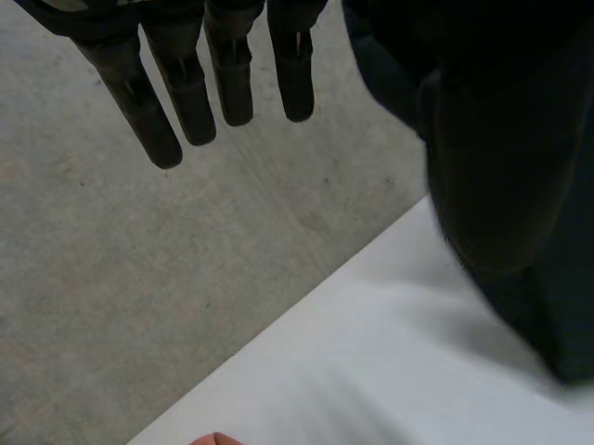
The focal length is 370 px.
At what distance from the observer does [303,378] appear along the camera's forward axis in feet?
1.504

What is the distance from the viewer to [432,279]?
18.77 inches

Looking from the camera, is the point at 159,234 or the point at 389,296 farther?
the point at 159,234

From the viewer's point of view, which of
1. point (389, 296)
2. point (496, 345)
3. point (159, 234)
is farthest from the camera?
point (159, 234)

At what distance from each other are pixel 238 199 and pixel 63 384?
39.7cm

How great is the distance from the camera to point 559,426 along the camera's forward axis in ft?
0.799

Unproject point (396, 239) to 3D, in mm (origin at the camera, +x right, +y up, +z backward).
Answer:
(178, -25, -656)

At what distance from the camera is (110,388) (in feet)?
1.908

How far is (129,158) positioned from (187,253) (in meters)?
0.179

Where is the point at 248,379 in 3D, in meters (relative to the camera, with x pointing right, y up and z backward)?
(-0.074, -0.229, -0.538)

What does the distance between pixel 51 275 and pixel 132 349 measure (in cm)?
16.9

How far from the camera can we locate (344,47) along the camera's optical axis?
0.696 metres

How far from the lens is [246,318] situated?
65.2 cm

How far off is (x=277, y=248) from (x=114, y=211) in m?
0.278

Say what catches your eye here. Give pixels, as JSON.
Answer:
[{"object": "hanging cloth", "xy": [520, 139]}]

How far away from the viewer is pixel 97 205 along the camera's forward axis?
1.855 feet

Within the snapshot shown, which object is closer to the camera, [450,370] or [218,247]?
[450,370]

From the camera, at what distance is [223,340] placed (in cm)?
64.0
